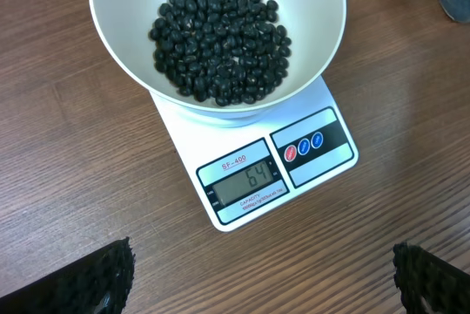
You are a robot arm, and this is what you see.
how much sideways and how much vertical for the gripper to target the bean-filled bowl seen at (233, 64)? 1.2 in to the left and 1.5 in up
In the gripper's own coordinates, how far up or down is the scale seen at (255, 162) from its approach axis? 1.7 in down
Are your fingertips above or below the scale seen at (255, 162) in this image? below
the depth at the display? 9.9 in
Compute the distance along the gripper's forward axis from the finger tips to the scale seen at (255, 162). 6.1 in
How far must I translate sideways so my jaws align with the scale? 0.5 in to the left
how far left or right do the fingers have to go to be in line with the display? 0.7 in to the left
